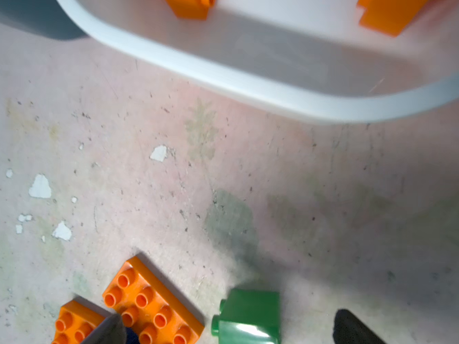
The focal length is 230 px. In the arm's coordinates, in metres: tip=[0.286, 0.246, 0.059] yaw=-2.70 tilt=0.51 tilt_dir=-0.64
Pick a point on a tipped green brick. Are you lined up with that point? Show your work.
Tipped green brick: pixel (250, 332)
Going straight down, the gripper lands at: (243, 278)
Error right in the image: about 0.008 m
Error up in the image: about -0.013 m
Image right, in the arm's axes = (cos(yaw), sin(yaw)) = (cos(-2.70), sin(-2.70)) = (-0.904, -0.427)
Image up, in the arm's axes = (-sin(yaw), cos(yaw)) = (0.427, -0.904)
Move = error right * image right + error up * image up = 0.008 * (-0.904, -0.427) + (-0.013) * (0.427, -0.904) = (-0.013, 0.008) m
Goal = tip + move = (0.286, 0.246) + (-0.013, 0.008) = (0.273, 0.254) m
Distance to move = sqrt((-0.013)^2 + 0.008^2) = 0.015 m
Lined up (within 0.02 m)? 0.015 < 0.02, so yes
